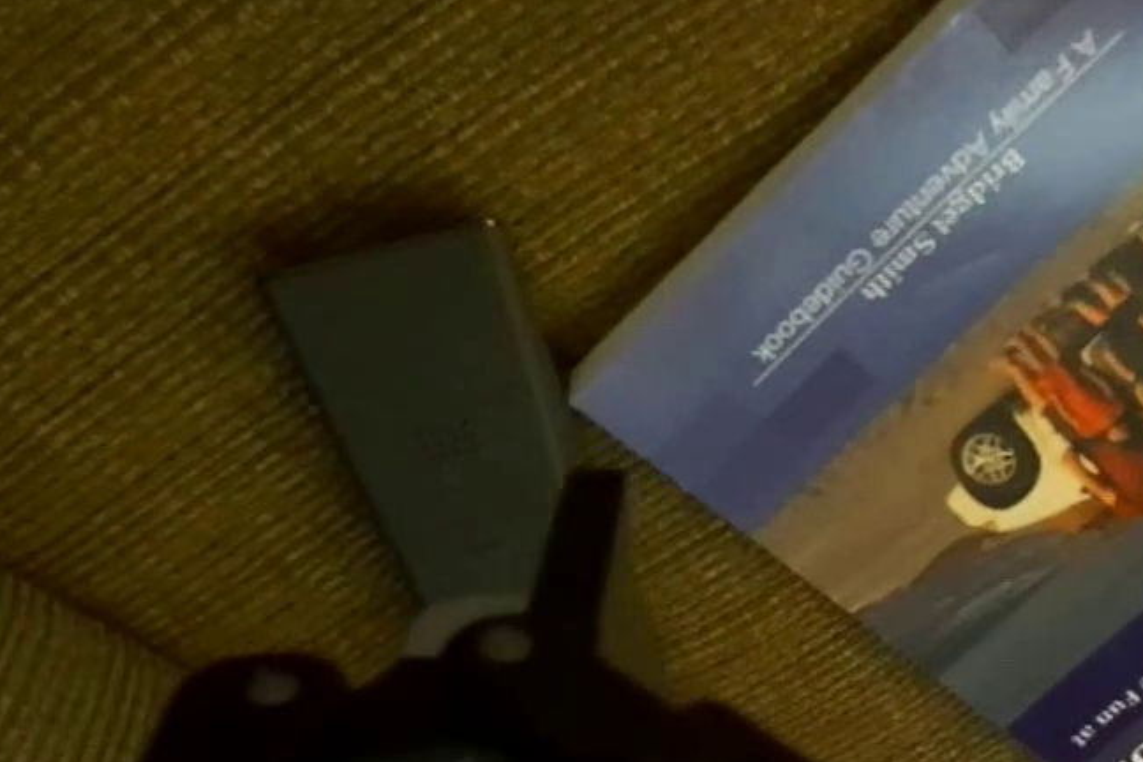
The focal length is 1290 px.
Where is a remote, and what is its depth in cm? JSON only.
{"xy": [422, 385], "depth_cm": 24.2}
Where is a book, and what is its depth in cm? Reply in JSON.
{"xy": [1001, 325], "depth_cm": 26.4}
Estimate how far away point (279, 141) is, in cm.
23.1
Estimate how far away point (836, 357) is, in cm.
26.1
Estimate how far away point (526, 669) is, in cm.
11.1
